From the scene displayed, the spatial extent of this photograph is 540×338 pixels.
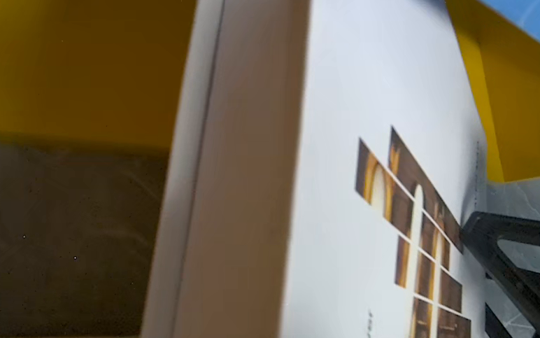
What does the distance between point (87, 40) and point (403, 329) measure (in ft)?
0.43

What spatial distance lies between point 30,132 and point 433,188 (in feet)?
0.45

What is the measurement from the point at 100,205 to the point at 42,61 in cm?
4.9

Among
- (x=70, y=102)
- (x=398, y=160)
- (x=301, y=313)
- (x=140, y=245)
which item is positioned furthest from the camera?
(x=140, y=245)

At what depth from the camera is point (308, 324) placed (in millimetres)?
75

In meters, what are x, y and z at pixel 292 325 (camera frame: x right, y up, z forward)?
(0.003, -0.021, 0.070)

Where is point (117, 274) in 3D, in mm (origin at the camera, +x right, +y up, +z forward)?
(-54, -34, 165)

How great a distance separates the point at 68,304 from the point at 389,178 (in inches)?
4.24

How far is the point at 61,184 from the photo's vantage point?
0.512 ft

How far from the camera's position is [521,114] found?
39.9cm

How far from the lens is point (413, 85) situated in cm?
14.5

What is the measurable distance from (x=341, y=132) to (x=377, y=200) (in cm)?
2.7

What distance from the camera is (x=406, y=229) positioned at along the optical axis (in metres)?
0.14

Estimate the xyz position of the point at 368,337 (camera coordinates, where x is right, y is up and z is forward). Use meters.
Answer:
(0.020, -0.033, 0.102)

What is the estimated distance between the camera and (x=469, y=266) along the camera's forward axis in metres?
0.25

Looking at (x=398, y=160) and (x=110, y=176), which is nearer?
(x=398, y=160)

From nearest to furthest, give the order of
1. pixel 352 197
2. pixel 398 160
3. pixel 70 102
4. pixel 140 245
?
pixel 352 197 → pixel 398 160 → pixel 70 102 → pixel 140 245

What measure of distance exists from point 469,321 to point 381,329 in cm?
15.2

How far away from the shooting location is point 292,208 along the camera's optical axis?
2.79 inches

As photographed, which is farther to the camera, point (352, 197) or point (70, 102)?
point (70, 102)

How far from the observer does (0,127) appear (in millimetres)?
135

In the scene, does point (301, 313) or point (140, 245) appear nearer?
point (301, 313)

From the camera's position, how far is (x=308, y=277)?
0.07 m
